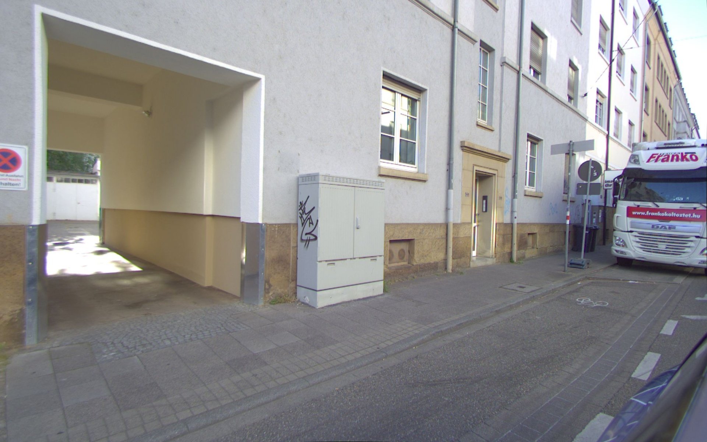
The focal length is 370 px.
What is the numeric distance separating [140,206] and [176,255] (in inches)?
102

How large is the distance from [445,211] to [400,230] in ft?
5.49

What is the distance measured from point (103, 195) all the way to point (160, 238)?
20.1 ft

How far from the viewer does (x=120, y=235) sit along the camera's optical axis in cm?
1103

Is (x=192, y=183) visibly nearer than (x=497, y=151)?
Yes

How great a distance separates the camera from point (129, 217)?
33.5 feet

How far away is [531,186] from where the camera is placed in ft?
39.9

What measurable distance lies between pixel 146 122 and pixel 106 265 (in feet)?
10.8

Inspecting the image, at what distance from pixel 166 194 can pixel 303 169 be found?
374cm

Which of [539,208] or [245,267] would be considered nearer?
[245,267]

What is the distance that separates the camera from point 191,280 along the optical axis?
6613 millimetres

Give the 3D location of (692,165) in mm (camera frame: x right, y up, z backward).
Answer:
(9203, 1330, -9774)

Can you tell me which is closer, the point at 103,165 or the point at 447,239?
the point at 447,239

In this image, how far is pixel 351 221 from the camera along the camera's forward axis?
18.1 feet

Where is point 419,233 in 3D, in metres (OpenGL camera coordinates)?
(1.48, -0.34, -7.61)

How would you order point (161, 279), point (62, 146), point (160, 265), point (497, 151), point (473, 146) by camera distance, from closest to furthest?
point (161, 279) < point (160, 265) < point (473, 146) < point (497, 151) < point (62, 146)

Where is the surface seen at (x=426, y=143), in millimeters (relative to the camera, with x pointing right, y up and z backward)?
(1652, 1487, -7728)

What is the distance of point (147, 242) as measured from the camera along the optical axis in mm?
8940

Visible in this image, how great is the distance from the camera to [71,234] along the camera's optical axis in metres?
15.5

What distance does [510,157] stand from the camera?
33.8 ft

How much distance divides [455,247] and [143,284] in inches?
254

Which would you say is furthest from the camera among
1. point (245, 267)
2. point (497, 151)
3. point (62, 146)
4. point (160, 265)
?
point (62, 146)

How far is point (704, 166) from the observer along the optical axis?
9.63m
